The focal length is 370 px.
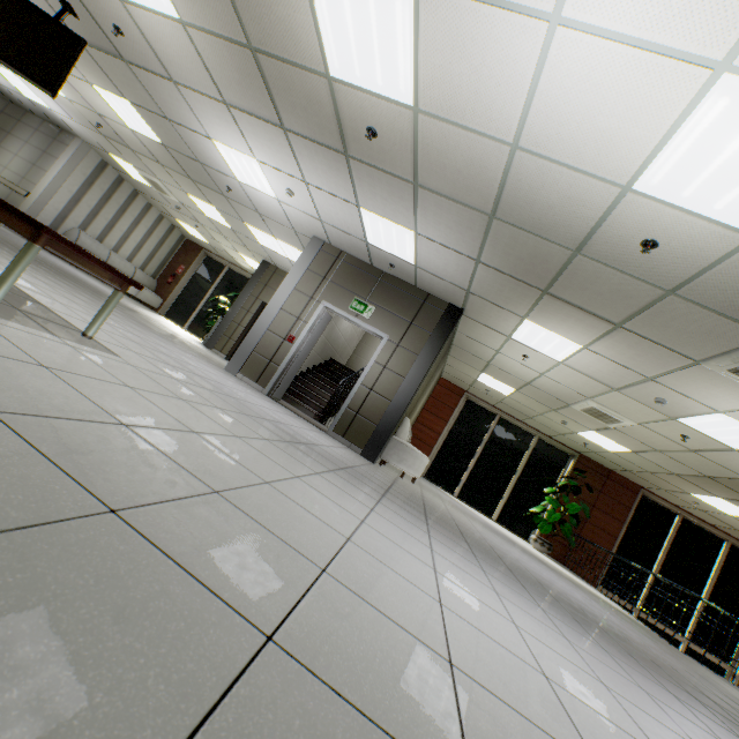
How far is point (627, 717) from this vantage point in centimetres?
167

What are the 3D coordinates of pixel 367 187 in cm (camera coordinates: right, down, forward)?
(-2, -250, 509)

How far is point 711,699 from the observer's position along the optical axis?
348cm

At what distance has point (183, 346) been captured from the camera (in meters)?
6.72

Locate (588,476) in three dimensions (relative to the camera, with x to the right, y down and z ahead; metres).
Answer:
(6.93, 3.38, 11.70)

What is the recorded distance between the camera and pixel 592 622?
12.2 feet

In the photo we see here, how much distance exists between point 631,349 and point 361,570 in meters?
5.26

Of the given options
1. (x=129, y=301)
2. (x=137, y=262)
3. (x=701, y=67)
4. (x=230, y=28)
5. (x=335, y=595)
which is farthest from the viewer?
(x=137, y=262)

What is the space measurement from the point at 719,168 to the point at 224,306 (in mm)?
13493

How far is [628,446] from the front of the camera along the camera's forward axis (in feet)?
28.8

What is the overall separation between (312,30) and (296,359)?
5.10m

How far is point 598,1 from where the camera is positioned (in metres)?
2.15

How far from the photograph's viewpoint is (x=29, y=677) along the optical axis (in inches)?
19.3

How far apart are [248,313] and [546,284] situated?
29.4 feet

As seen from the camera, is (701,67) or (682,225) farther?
(682,225)

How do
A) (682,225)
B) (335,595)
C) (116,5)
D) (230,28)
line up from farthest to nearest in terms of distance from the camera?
(116,5)
(230,28)
(682,225)
(335,595)

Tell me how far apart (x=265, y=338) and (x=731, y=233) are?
21.8 feet

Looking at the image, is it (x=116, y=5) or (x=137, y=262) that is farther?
(x=137, y=262)

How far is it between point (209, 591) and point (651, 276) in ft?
15.1

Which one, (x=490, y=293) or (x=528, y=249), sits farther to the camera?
(x=490, y=293)

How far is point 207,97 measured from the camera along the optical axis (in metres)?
5.25

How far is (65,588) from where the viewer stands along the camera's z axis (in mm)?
646

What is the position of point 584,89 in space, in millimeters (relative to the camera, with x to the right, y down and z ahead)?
(1508, -1961, 2588)
